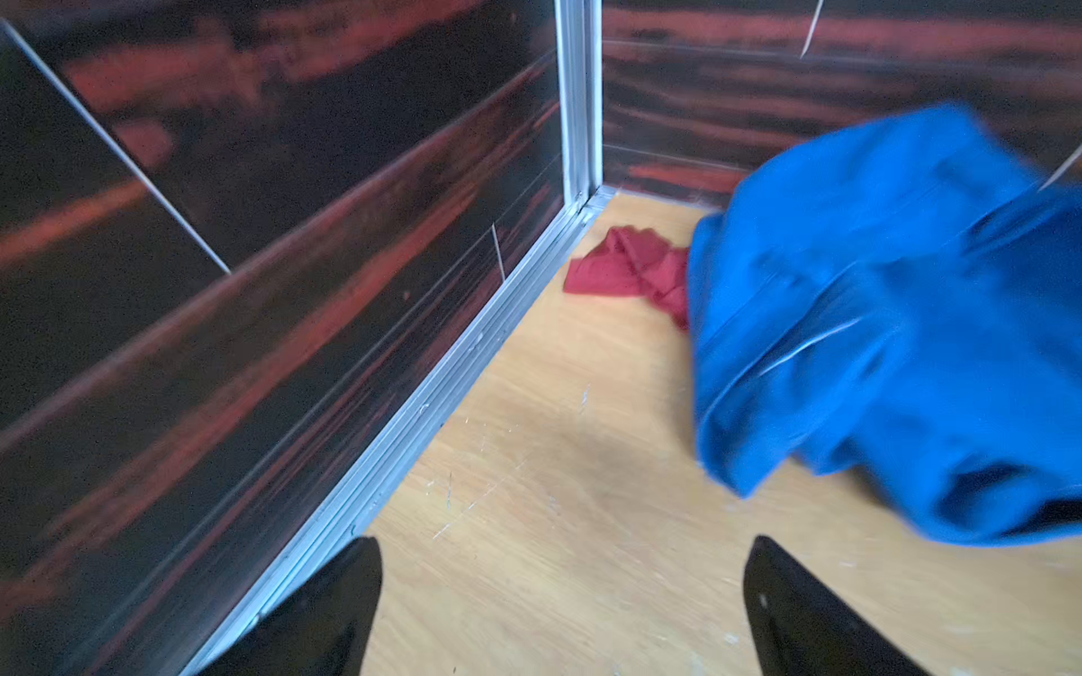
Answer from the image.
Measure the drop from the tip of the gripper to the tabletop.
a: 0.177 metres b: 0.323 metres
a
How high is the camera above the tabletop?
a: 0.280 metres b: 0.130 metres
a
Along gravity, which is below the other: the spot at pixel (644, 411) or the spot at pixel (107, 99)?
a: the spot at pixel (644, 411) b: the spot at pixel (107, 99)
a
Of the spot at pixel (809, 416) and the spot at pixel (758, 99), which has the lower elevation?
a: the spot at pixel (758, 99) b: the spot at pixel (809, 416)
b
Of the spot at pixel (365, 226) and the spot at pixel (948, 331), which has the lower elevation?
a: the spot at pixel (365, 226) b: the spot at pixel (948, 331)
b
